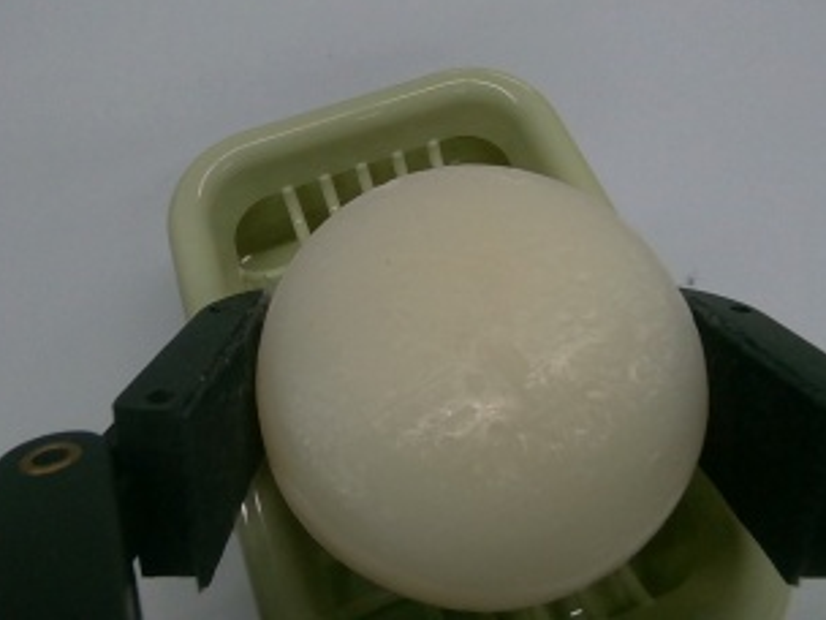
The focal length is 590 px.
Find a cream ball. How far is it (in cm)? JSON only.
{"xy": [482, 382], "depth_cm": 7.2}
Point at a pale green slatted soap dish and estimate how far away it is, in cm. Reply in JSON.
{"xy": [278, 178], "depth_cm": 12.9}
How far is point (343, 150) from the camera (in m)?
0.130
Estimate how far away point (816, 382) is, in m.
0.070
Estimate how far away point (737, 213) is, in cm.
15.1
